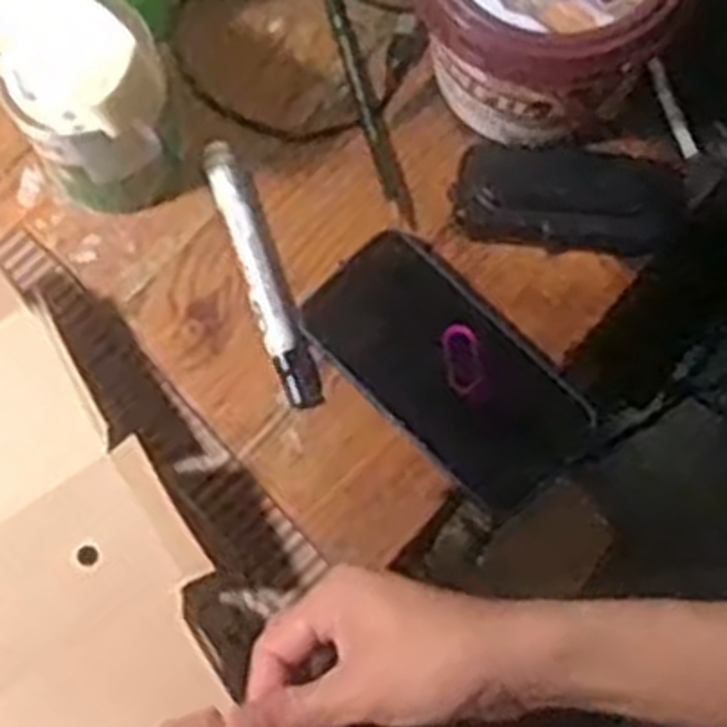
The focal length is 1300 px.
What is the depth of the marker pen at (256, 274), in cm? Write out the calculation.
Edge pixels: (215, 141), (309, 410)
Real size parallel to the image plane: about 14.4 cm
Size in the image = sqrt((309 - 215)^2 + (410 - 141)^2) = 285 px
Distance = focal length * real size / size in the image = 1300 * 14.4 / 285 = 65.7 cm
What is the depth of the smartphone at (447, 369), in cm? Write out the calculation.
Edge pixels: (344, 263), (557, 476)
Real size parallel to the image plane: about 14.9 cm
Size in the image = sqrt((557 - 344)^2 + (476 - 263)^2) = 301 px
Distance = focal length * real size / size in the image = 1300 * 14.9 / 301 = 64.4 cm
